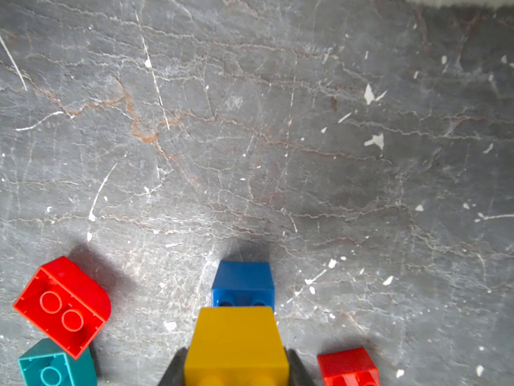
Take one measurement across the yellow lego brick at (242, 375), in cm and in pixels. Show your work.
Physical size: about 3.0 cm
Endpoints: (184, 375), (288, 375)
Size in pixels = 288 - 184 = 104 px
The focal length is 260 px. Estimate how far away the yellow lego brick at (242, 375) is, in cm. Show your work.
Depth = focal length * physical size / size in pixels = 260 * 3.0 / 104 = 7.5 cm
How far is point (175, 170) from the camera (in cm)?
15.6
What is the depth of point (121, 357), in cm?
17.8
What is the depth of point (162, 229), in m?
0.162
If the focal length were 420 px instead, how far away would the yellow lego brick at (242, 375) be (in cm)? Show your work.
Depth = focal length * physical size / size in pixels = 420 * 3.0 / 104 = 12.1 cm
